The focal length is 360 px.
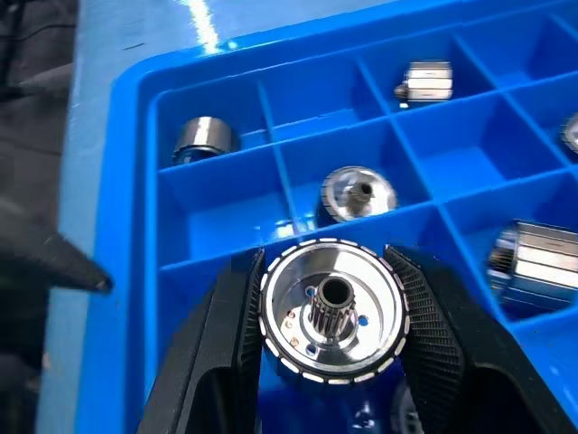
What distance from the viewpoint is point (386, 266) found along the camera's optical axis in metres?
0.087

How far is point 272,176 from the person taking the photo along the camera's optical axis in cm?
16.7

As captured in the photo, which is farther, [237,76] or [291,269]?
[237,76]

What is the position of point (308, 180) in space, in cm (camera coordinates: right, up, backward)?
(1.2, 1.8, -17.4)

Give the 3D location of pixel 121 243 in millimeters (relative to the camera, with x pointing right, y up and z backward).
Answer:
(-54, -9, -117)

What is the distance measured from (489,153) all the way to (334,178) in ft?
0.283

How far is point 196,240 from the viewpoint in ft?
0.549

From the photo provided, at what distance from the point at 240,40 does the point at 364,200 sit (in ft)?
0.322

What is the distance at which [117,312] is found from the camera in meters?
0.105

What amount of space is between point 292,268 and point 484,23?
177mm

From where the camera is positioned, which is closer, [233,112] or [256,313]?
[256,313]

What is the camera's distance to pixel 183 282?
12.7 cm

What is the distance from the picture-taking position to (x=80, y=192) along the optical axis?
0.636 ft

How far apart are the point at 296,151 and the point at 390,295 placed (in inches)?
3.65

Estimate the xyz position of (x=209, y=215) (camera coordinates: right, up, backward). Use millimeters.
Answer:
(-36, 0, -173)

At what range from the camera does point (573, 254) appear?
5.00 inches

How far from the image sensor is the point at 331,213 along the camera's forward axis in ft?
0.487

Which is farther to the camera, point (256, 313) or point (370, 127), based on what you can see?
point (370, 127)

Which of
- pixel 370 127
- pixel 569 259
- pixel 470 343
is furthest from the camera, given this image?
pixel 370 127

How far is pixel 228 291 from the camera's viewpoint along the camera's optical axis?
7.7cm

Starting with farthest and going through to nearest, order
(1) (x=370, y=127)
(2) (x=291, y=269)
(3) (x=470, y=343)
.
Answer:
(1) (x=370, y=127)
(2) (x=291, y=269)
(3) (x=470, y=343)

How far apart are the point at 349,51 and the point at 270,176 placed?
0.076 metres

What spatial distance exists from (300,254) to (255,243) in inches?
3.01
